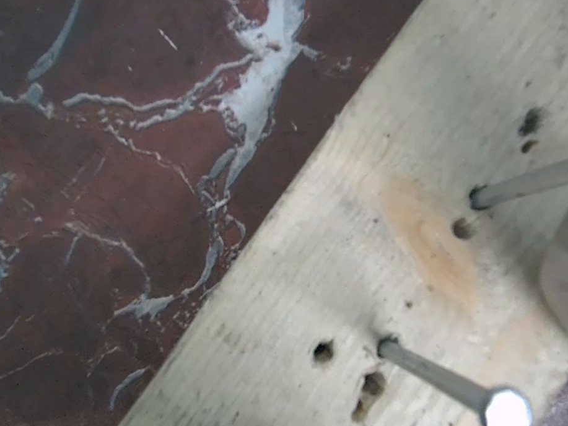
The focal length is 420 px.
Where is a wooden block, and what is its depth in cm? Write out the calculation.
Position in the image: (547, 17)
Edge pixels: (317, 149), (545, 312)
Size in the image = √((545 - 317)² + (312 - 149)²) = 280 px
Actual size ≈ 6.5 cm
Depth = focal length × actual size / size in the image = 420 × 6.5 / 280 = 9.8 cm
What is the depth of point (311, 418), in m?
0.099
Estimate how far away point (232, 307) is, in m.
0.099
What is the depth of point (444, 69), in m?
0.099
